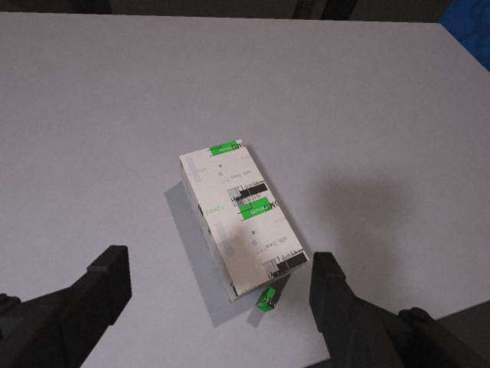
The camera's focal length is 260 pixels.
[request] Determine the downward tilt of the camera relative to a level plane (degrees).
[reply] 58
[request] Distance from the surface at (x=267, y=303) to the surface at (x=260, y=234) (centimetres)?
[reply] 9
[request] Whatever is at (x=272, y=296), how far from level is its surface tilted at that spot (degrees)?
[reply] 1
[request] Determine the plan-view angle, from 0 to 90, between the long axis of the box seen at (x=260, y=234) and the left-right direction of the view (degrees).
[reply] 64
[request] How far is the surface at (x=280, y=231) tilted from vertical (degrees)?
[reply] 90
